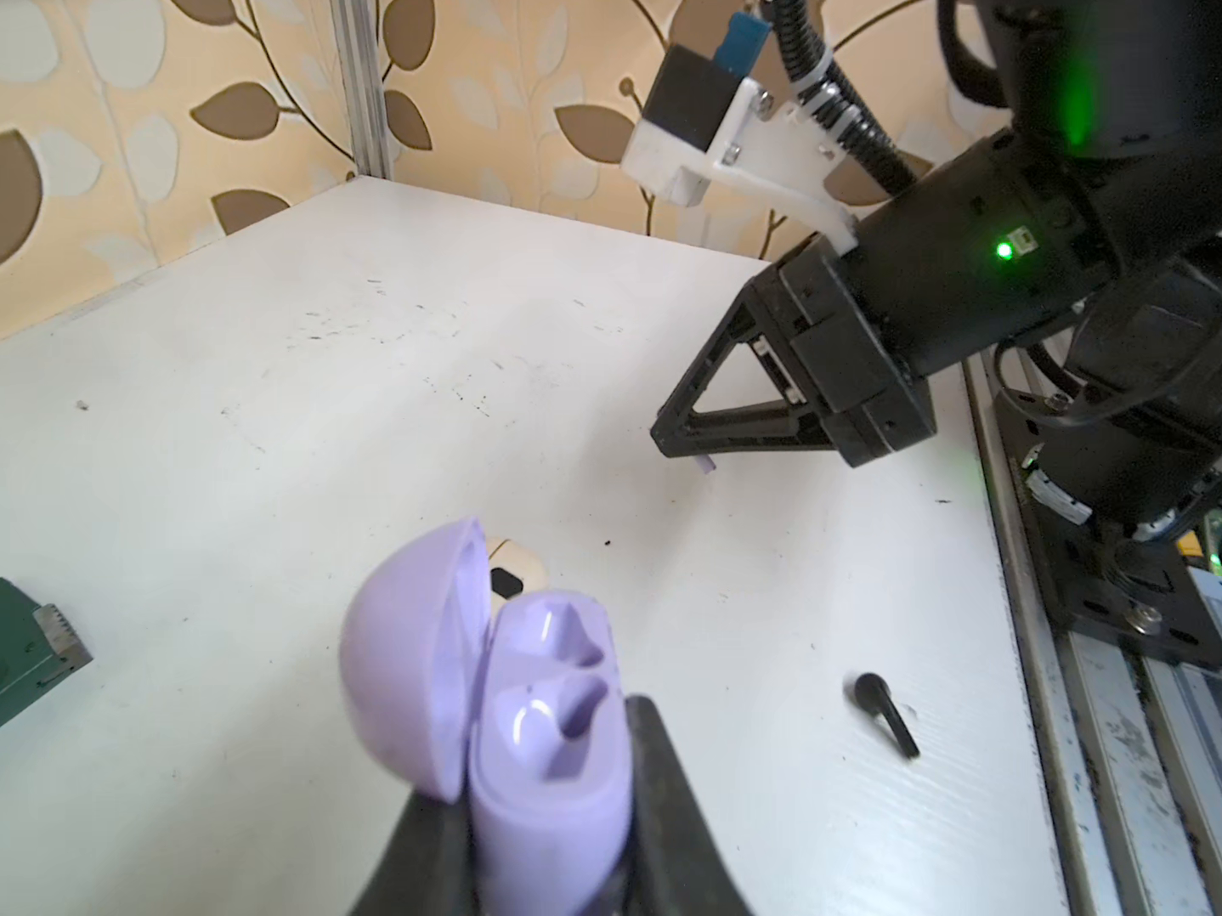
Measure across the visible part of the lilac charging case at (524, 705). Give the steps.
True size ≈ 3.1 cm
Edge pixels: (414, 786), (612, 641)
Apparent size = √((612 - 414)² + (786 - 641)²) = 245 px
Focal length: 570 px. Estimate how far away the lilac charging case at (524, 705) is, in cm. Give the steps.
Distance from the camera = focal length × true size / apparent size = 570 × 3.1 / 245 = 7.2 cm
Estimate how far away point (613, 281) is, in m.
0.543
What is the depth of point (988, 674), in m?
0.261
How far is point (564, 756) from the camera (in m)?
0.072
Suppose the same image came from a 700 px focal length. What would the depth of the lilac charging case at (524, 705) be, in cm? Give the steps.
Distance from the camera = focal length × true size / apparent size = 700 × 3.1 / 245 = 8.9 cm
